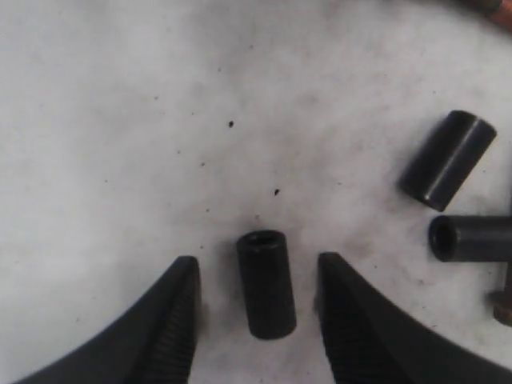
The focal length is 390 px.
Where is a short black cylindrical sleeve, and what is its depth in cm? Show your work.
Pixel: (266, 283)
Opposite edges: (259, 230), (274, 339)
Size in the image = √((274 - 259)² + (339 - 230)²) = 110 px
Physical size ≈ 3.8 cm
Depth = focal length · physical size / size in the image = 390 · 3.8 / 110 = 13.5 cm
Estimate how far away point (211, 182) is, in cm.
14.2
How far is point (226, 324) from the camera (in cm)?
15.2
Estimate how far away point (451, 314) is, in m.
0.170
